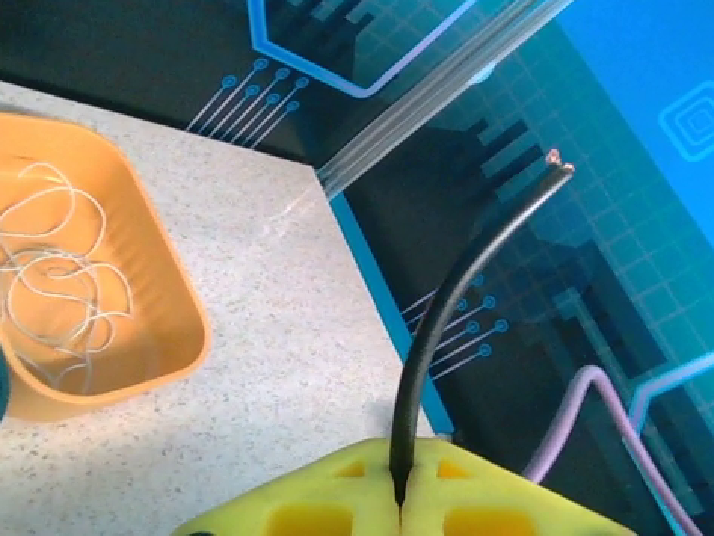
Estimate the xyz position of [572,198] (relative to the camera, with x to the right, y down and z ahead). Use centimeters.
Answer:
(28.2, -9.1, 74.9)

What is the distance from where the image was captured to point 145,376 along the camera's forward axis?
1.660 ft

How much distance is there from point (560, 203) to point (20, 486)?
0.65 metres

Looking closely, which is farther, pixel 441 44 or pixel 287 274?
pixel 441 44

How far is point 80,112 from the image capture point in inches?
24.62

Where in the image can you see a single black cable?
[441, 304]

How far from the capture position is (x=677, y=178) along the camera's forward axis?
2.210ft

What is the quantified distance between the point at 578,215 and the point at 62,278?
58.9 cm

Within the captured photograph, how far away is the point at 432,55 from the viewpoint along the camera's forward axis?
0.81 meters

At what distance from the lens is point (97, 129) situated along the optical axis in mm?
629

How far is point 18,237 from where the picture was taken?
491 mm

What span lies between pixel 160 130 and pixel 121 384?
0.34 meters

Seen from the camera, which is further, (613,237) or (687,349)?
(613,237)

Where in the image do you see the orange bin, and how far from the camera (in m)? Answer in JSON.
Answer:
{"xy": [181, 304], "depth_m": 0.514}

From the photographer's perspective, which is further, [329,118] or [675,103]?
[329,118]

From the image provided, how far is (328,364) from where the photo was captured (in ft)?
2.29

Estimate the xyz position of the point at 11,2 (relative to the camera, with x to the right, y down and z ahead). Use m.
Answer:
(-0.298, -0.230, 0.518)

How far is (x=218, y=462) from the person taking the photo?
0.52 m

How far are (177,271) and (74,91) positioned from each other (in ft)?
0.86
